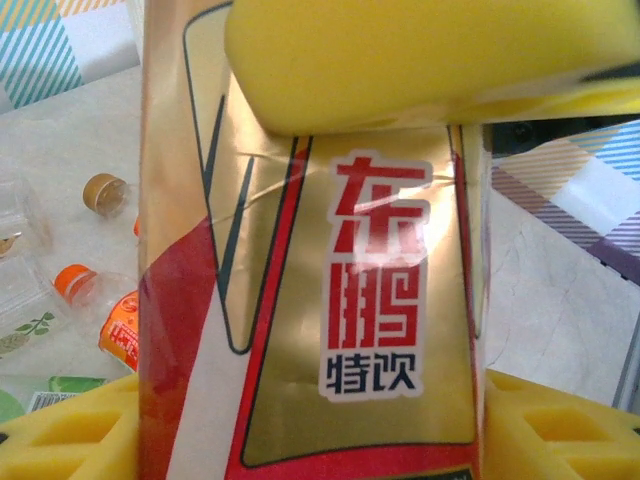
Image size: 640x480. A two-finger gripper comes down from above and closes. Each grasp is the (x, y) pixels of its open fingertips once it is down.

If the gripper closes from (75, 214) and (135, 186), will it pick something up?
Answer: Yes

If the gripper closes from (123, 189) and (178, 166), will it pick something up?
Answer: No

